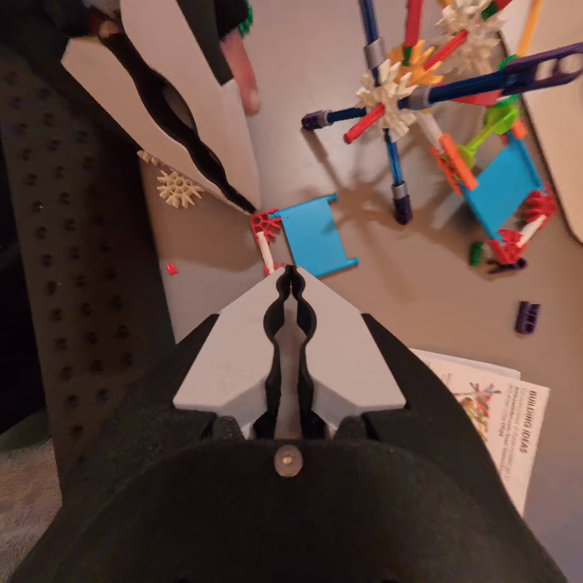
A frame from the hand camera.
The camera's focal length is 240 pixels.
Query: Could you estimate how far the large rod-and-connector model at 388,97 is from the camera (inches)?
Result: roughly 5.2 in
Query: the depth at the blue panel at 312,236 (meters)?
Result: roughly 0.190 m
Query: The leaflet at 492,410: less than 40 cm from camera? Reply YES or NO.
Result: YES
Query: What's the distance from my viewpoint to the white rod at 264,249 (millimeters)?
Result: roughly 190 mm
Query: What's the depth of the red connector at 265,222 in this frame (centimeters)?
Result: roughly 19.2 cm
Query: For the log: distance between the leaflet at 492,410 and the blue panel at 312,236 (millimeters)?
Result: roughly 170 mm
